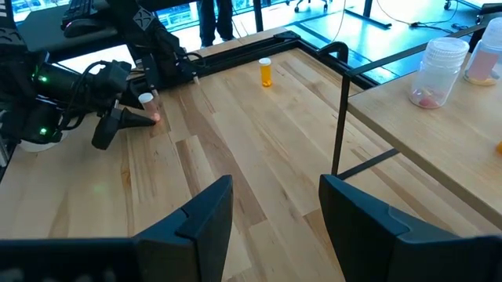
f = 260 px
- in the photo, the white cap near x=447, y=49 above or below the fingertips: above
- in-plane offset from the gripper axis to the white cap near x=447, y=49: right by 6.1 in / up by 2.1 in
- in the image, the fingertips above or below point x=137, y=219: above
